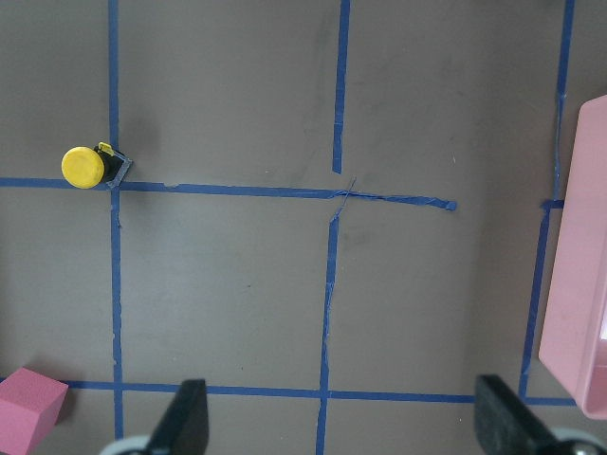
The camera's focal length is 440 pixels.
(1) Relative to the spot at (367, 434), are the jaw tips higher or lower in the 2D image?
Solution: higher
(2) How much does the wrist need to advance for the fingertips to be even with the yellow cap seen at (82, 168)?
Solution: 0.250 m
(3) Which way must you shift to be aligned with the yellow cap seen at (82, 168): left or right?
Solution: left
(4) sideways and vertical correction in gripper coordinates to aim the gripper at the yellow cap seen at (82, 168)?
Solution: left by 0.217 m, then up by 0.088 m
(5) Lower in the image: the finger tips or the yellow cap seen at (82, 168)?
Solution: the finger tips
